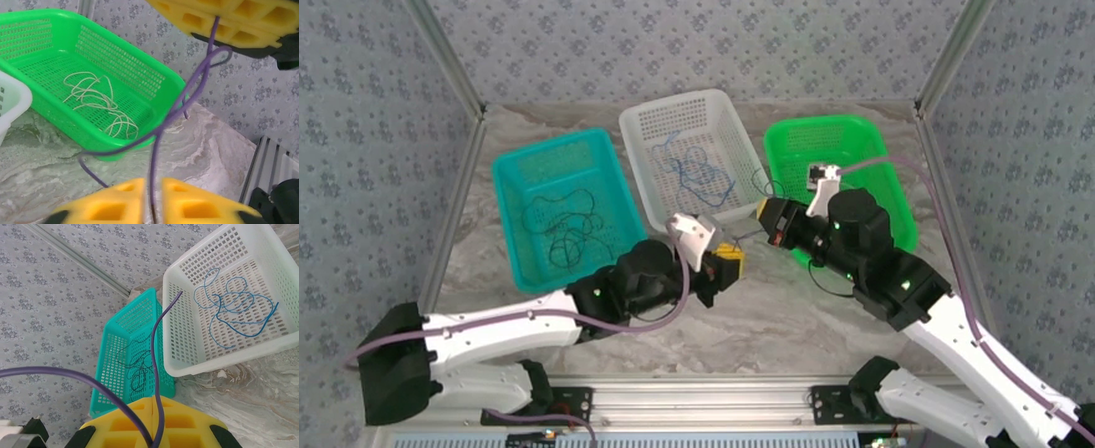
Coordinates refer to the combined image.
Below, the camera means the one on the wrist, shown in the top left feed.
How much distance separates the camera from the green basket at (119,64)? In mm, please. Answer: 514
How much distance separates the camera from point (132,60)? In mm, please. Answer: 496
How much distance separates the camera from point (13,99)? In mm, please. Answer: 284
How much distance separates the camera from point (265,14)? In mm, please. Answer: 75
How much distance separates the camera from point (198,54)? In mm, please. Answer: 630
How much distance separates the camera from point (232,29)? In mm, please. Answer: 89
